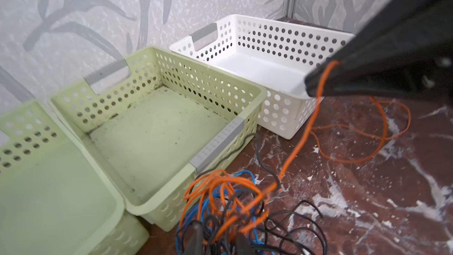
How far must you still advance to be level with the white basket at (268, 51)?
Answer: 0.422 metres
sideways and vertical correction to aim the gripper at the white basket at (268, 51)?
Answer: Right 0.122 metres, up 0.071 metres
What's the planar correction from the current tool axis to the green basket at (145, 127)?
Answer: Left 0.140 metres, down 0.046 metres
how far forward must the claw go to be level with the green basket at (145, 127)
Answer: 0.255 metres
